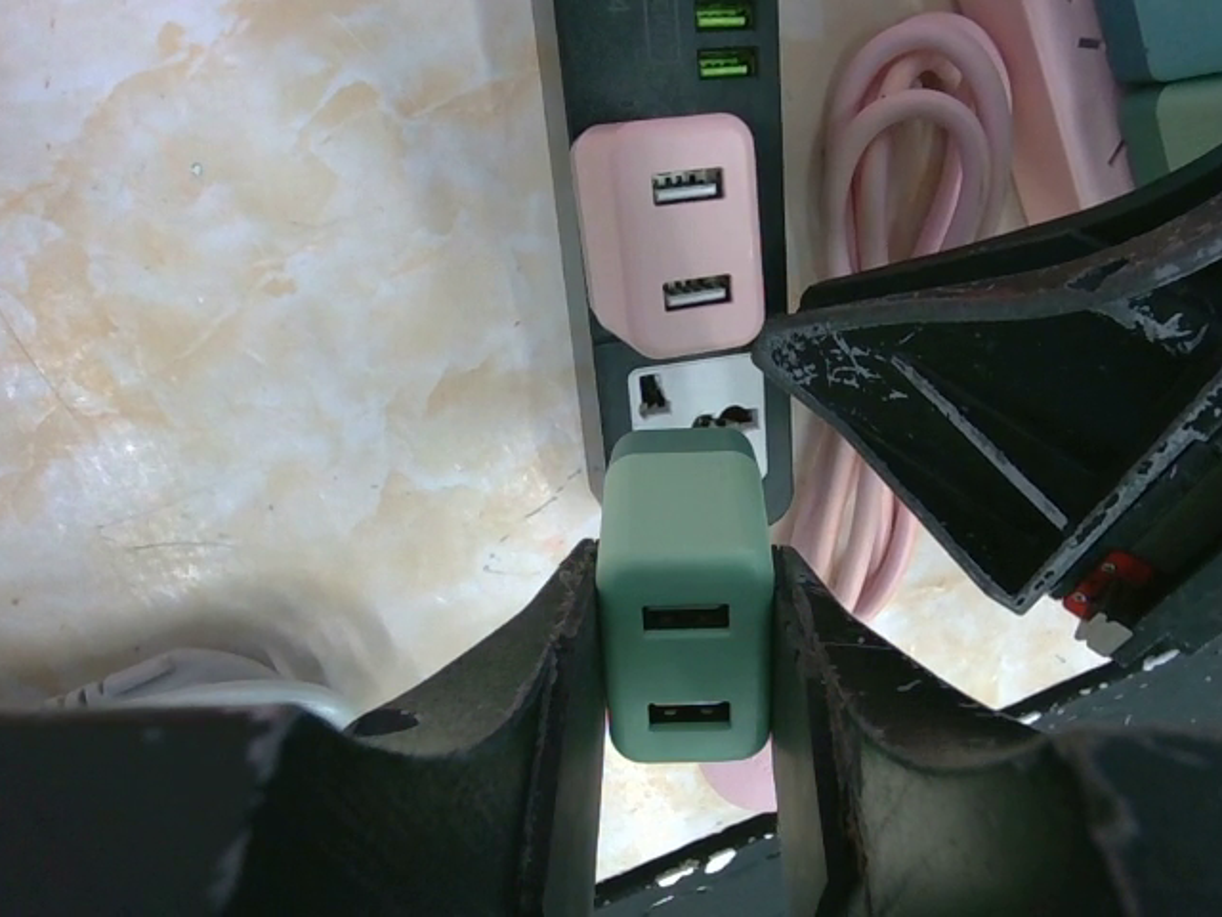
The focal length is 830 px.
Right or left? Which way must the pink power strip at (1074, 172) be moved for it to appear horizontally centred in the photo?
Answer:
left
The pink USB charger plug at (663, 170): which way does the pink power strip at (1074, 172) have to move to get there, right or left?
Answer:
left
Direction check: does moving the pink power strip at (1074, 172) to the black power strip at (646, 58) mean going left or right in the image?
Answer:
left
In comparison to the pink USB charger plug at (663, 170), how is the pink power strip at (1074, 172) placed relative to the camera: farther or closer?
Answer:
farther
